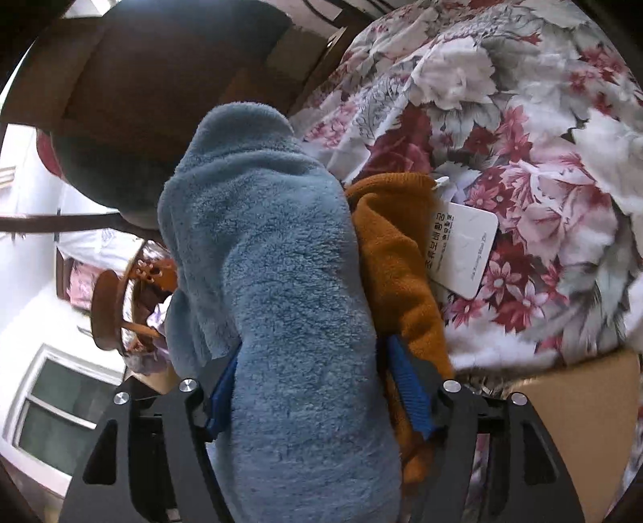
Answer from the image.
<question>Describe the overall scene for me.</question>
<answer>The view is tilted, with a two-jaw black gripper at the bottom edge and a fuzzy blue fabric item and an orange one in front of it. A floral cloth in white, pink and red fills the right side. On the left there are wooden chairs and a window in a white-walled room.</answer>
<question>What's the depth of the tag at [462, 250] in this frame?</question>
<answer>4.8 inches</answer>
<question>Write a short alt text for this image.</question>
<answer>A black gripper with blue pads reaches toward fuzzy blue and orange fabric items lying beside a floral cloth.</answer>
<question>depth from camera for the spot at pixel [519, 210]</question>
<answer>3.9 inches</answer>
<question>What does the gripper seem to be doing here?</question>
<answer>It looks like it's picking up or handling soft fabric items, maybe to sort or fold them.</answer>
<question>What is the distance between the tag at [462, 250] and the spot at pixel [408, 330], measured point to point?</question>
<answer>2.3 inches</answer>
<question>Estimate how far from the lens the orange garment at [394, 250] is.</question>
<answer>4.5 inches</answer>
